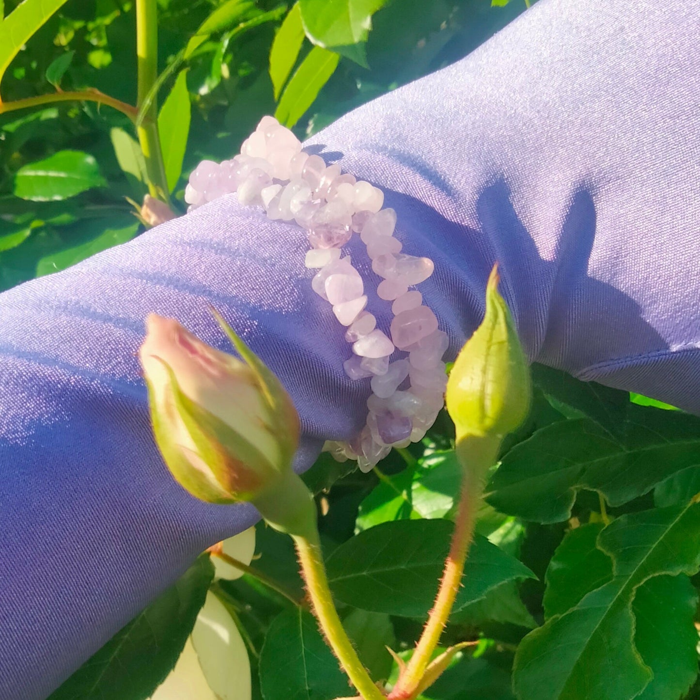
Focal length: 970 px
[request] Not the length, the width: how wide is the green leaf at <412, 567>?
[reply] about 0.019 metres
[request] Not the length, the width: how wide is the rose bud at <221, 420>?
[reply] about 0.019 metres
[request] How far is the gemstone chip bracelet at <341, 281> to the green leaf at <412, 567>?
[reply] about 0.058 metres
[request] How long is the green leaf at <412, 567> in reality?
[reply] about 0.039 metres
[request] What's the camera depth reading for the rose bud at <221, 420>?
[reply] about 0.129 metres
